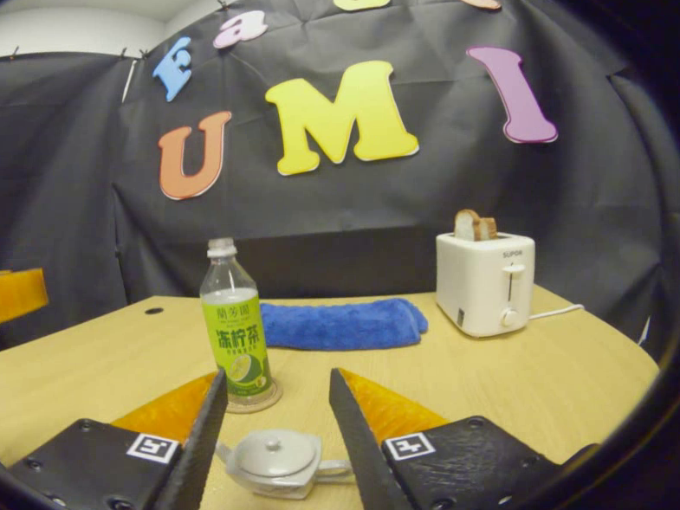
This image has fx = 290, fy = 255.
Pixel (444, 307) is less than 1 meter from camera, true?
yes

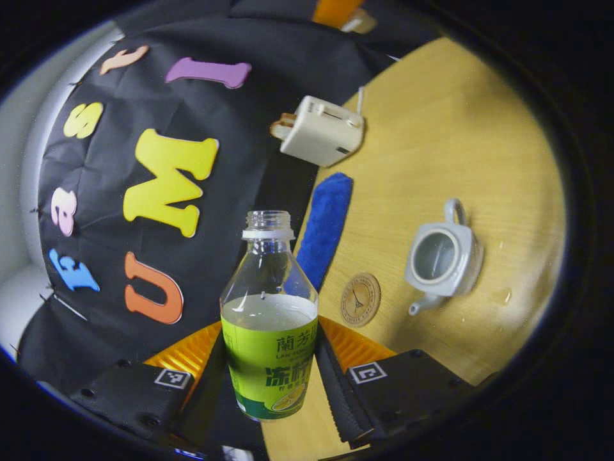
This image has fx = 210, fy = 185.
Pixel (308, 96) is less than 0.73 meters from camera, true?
yes

